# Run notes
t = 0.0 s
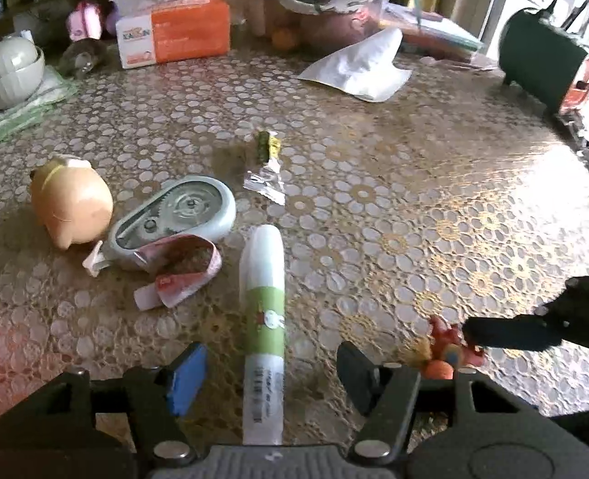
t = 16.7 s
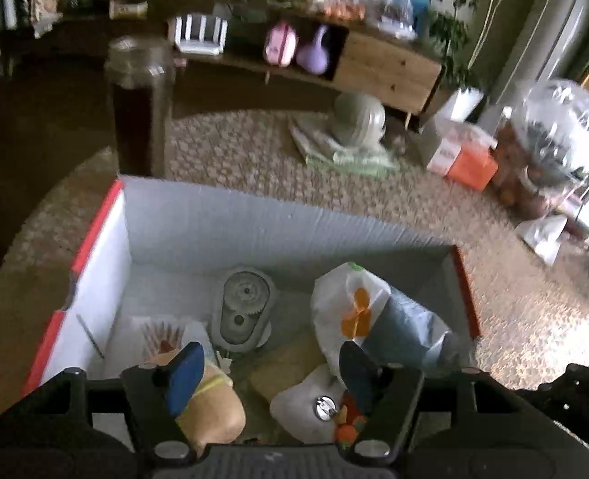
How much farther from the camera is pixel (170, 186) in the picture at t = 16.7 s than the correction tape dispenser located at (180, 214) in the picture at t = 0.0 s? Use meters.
0.038
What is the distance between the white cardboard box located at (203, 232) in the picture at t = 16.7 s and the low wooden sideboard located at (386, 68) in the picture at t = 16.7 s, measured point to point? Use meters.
1.577
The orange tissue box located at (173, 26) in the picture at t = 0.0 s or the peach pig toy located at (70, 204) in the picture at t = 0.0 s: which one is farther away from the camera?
orange tissue box
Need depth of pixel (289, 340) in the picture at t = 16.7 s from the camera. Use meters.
0.293
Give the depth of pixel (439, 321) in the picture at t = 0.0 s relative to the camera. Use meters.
0.171
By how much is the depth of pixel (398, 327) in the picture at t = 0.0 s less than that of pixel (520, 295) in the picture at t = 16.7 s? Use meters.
0.245
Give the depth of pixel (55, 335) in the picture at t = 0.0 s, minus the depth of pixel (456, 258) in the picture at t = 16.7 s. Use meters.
-0.110
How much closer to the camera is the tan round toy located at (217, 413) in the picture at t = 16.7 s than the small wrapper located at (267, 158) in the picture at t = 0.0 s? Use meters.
0.064
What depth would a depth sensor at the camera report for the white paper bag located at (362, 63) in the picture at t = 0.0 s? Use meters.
0.343
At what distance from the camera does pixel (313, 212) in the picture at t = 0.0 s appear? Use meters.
0.228
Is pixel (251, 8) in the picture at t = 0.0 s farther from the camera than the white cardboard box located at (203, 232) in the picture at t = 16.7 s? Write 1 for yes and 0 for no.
1
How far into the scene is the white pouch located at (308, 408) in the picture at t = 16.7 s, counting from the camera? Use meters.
0.207
